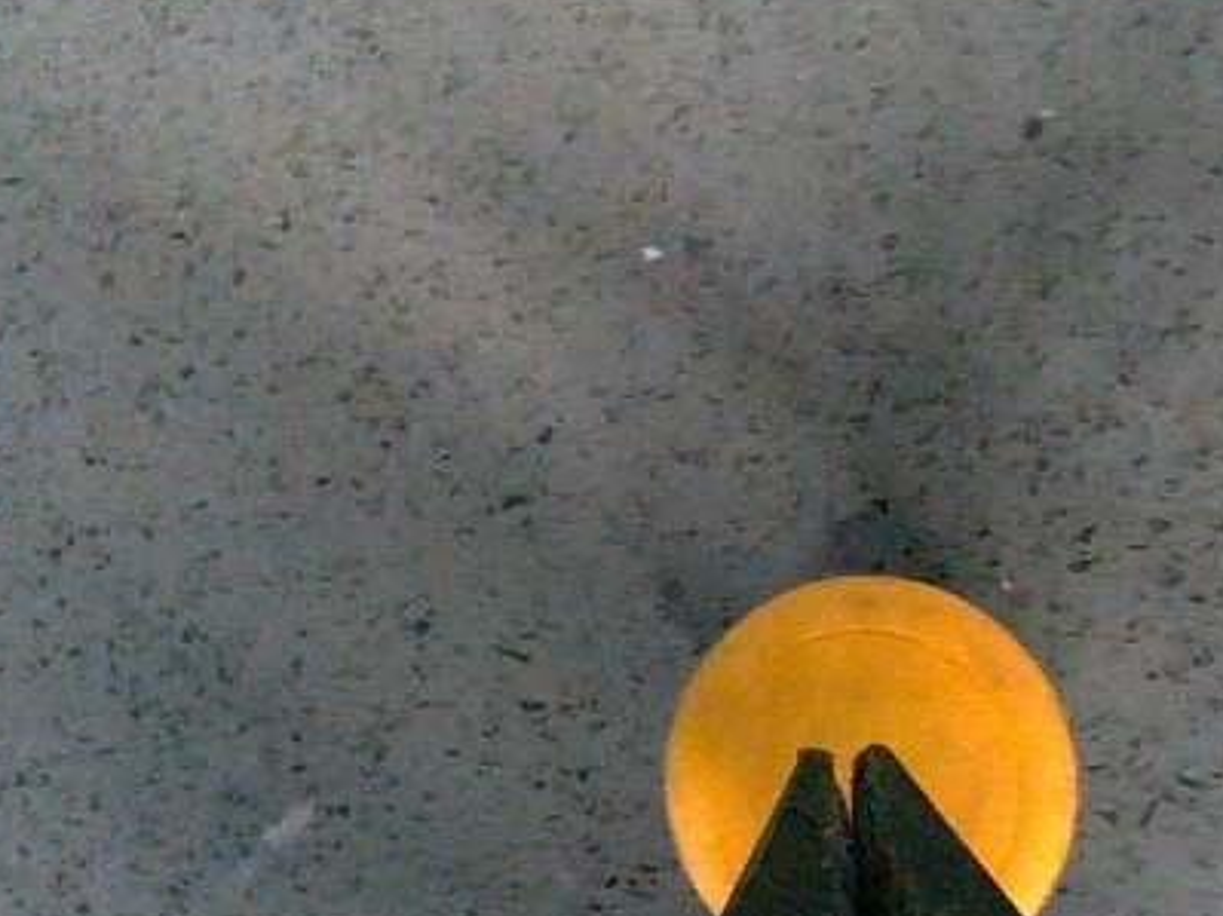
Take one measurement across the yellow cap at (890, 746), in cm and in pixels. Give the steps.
Real size ≈ 3.9 cm
Endpoints: (669, 744), (1074, 748)
Size in the image = √((1074 - 669)² + (748 - 744)²) = 405 px
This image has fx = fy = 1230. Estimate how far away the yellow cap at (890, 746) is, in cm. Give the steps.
Depth = focal length · real size / size in the image = 1230 · 3.9 / 405 = 11.8 cm
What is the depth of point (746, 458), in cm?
18.6
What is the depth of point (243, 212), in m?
0.21
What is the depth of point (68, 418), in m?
0.21
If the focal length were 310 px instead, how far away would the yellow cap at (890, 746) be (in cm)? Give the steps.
Depth = focal length · real size / size in the image = 310 · 3.9 / 405 = 3.0 cm
